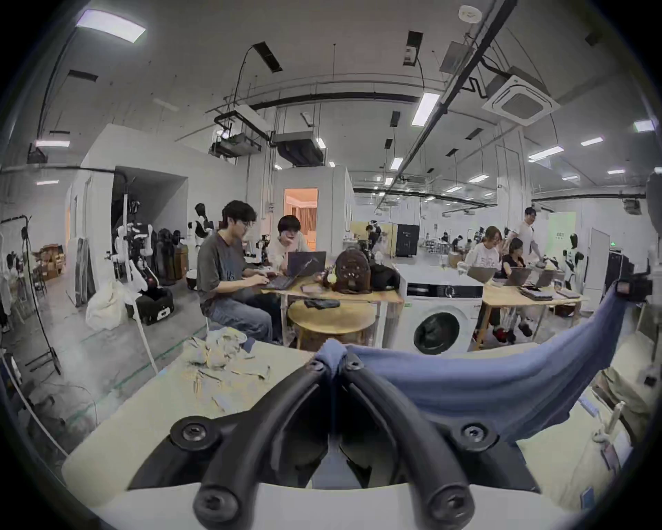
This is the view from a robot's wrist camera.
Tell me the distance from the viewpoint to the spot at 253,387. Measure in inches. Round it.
Depth: 22 inches.

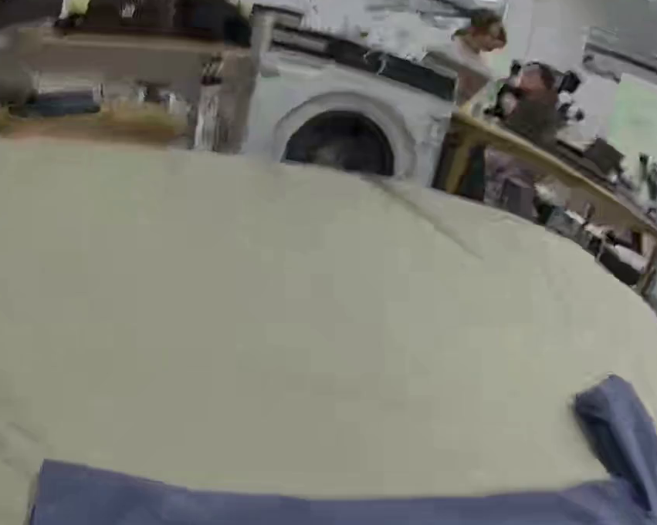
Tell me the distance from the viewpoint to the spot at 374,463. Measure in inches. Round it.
Depth: 10 inches.

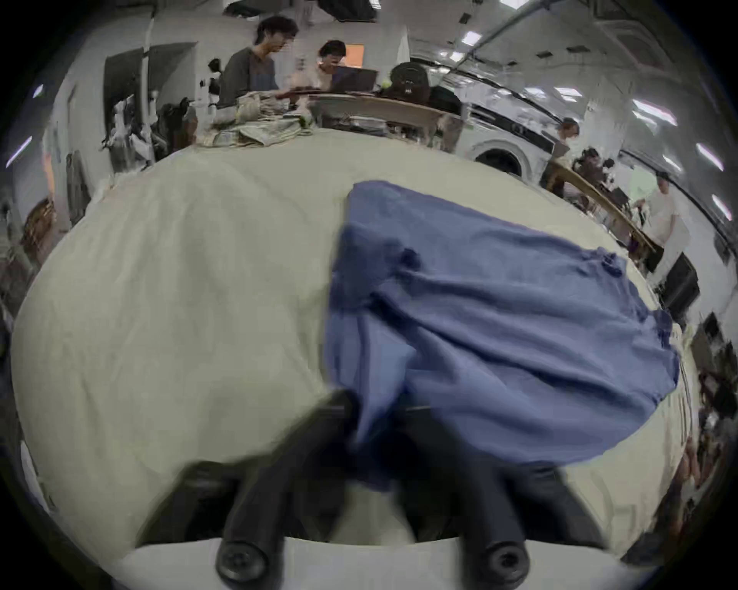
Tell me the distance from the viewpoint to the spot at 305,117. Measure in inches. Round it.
Depth: 19 inches.

